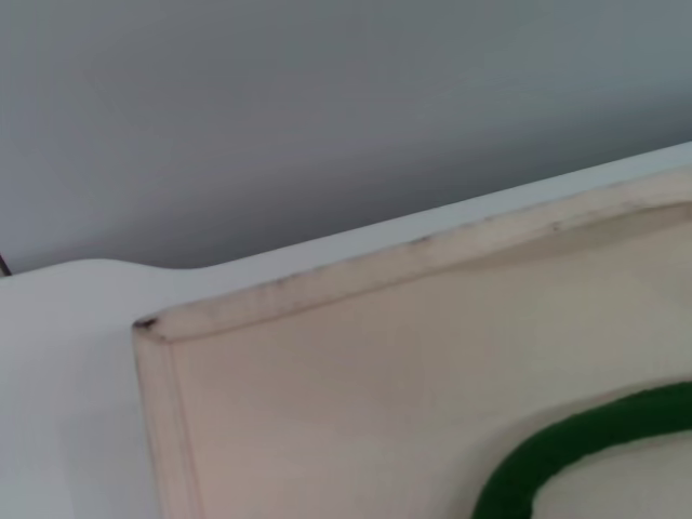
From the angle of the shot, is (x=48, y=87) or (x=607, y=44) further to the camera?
(x=607, y=44)

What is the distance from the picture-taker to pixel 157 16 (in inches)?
9.62

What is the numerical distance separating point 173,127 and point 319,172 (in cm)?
7.6

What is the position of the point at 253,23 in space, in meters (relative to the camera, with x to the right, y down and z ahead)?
(-0.033, -0.093, 0.258)

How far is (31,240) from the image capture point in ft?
0.97

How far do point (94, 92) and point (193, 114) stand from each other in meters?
0.04

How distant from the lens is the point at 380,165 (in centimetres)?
33.3

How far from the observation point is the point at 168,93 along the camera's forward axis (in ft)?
0.87

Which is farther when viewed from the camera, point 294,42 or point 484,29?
point 484,29

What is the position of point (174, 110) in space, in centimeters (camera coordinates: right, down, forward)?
(-6.8, -6.3, 27.3)

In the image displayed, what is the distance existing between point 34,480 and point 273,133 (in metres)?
0.17

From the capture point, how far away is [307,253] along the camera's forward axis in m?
0.31

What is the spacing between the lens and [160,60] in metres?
0.26

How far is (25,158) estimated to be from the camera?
0.27 meters

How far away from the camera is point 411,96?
1.019 ft

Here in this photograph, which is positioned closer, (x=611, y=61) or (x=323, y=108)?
(x=323, y=108)

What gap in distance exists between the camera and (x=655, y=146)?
39.9 centimetres

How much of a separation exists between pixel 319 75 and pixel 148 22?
7.4 centimetres

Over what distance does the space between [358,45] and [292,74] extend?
0.03 m

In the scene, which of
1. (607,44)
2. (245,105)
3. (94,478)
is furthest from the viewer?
(607,44)

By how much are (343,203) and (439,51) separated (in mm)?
89

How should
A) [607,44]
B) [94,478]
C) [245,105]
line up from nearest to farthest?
[94,478], [245,105], [607,44]

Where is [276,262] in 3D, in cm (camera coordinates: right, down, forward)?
(-3.0, 0.0, 31.2)
